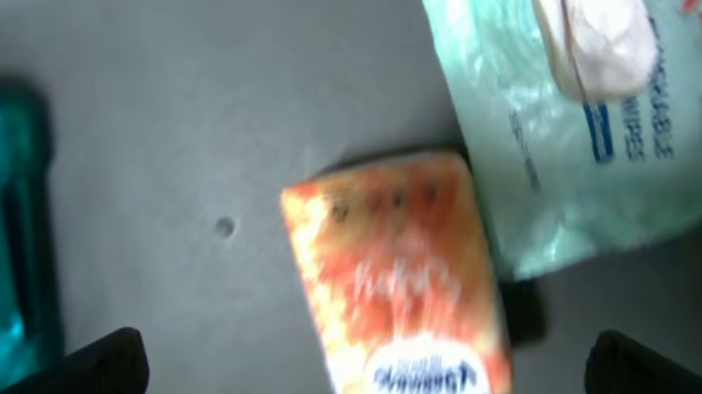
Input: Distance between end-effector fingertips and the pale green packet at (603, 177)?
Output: Around 3.2 in, I'd say.
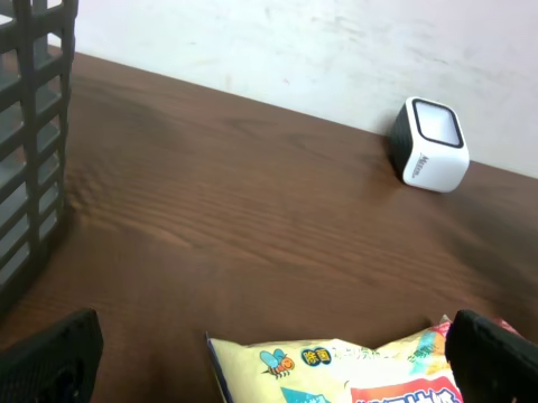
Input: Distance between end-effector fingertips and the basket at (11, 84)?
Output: Around 5.5 in, I'd say.
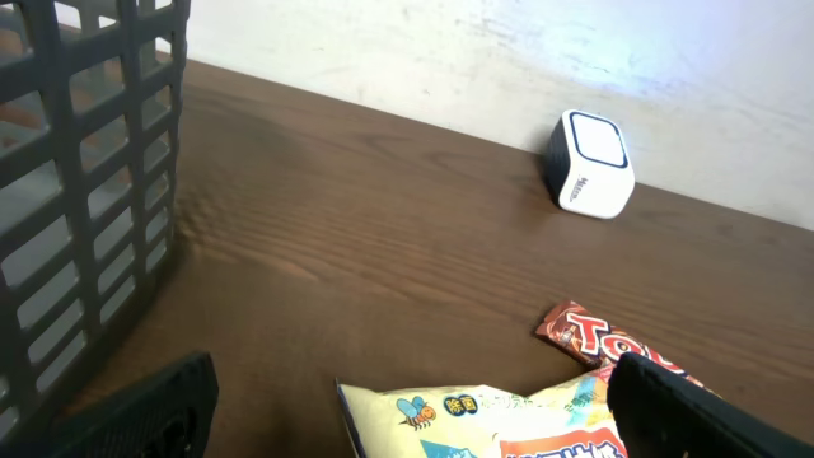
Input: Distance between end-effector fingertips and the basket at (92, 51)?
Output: Around 5.3 in, I'd say.
